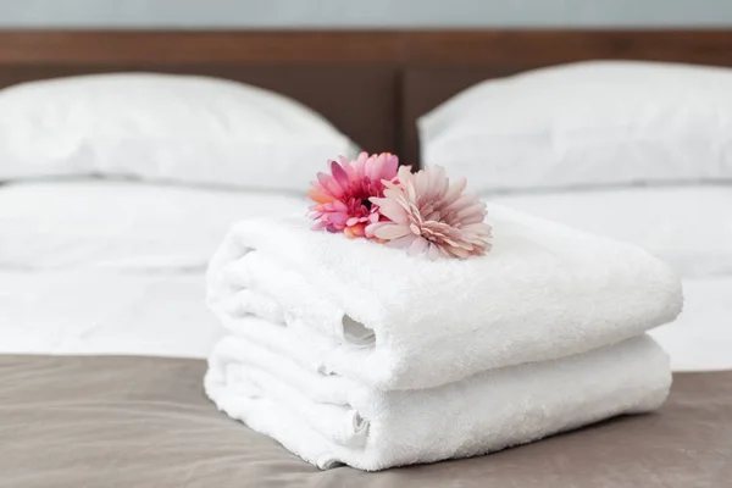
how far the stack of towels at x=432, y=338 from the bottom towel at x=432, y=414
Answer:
0.07 meters
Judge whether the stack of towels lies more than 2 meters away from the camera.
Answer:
no
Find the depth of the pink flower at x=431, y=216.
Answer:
1.29 meters
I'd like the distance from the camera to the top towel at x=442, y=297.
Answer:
1.22 meters
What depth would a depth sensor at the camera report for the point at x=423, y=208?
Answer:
1.29 meters
